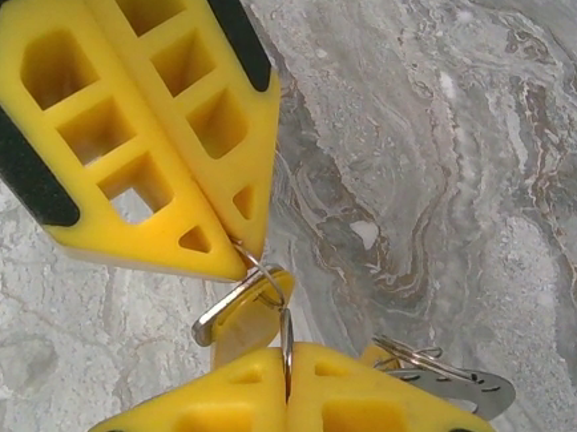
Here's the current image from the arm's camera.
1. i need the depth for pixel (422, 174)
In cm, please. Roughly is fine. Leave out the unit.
39
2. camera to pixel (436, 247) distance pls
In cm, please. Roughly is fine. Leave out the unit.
36
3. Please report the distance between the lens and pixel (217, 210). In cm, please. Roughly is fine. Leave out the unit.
10
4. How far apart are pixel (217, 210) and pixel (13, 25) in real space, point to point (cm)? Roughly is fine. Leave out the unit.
4
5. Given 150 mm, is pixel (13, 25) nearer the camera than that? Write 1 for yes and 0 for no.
1
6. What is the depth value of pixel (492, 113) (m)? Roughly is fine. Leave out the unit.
0.44
